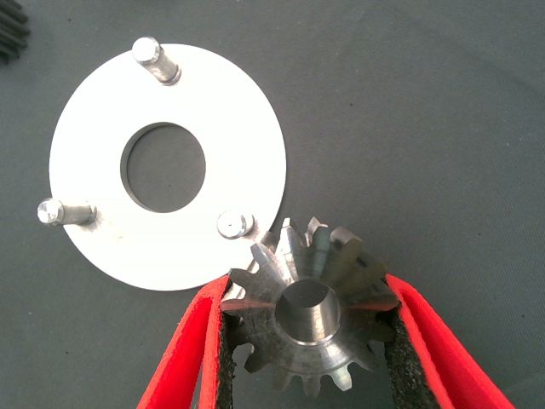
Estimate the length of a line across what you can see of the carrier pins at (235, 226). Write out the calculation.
Real span ≈ 1.3 cm
Edges: (235, 210), (235, 239)
Span in the image = 239 − 210 = 29 px
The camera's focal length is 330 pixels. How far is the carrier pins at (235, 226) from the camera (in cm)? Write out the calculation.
Distance from the camera = focal length × real span / span in the image = 330 × 1.3 / 29 = 14.8 cm
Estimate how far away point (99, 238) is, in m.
0.181
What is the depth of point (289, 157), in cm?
17.9
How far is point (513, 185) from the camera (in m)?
0.169
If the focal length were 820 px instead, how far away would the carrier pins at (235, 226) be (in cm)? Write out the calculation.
Distance from the camera = focal length × real span / span in the image = 820 × 1.3 / 29 = 36.8 cm
